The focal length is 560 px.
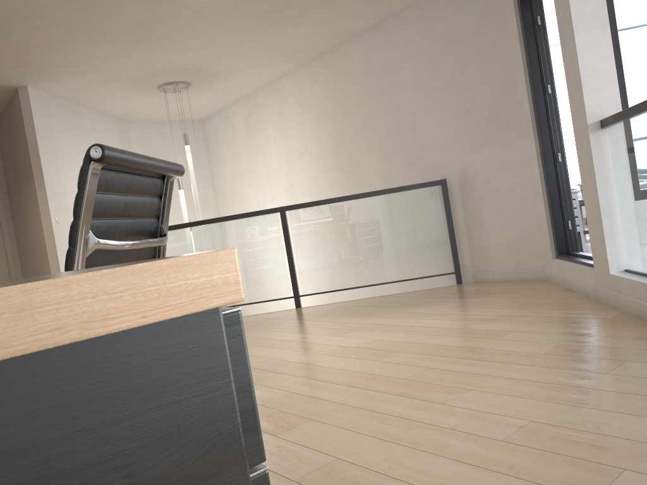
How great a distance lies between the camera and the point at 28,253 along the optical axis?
6.67m

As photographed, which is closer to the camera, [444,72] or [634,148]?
[634,148]

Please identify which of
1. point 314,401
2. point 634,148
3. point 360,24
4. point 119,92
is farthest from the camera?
point 119,92

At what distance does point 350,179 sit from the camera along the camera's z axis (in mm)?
6389

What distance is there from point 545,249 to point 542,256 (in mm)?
119

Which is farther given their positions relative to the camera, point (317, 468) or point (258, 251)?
point (258, 251)

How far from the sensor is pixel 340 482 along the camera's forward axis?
165 cm

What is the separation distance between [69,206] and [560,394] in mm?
5700

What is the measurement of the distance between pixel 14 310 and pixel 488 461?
1.57 m

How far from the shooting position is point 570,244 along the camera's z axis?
4362 mm

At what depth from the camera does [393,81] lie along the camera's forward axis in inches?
224

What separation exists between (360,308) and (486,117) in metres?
2.01

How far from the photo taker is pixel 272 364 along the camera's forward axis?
3.28 metres

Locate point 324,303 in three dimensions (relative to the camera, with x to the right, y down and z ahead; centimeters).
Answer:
(1, 77, 711)

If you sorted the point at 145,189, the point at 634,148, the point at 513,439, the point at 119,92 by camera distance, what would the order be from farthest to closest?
1. the point at 119,92
2. the point at 634,148
3. the point at 513,439
4. the point at 145,189

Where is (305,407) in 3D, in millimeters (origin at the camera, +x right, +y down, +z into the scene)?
(-77, 705, 2399)

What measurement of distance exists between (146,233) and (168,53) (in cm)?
465

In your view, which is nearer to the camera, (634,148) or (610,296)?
(634,148)

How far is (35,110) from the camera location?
5.92 m

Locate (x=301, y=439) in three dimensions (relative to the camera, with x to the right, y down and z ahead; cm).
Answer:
(-8, 72, 203)

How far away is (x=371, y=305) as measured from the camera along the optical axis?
4890mm

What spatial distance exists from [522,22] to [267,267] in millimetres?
3085

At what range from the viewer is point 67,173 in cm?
635
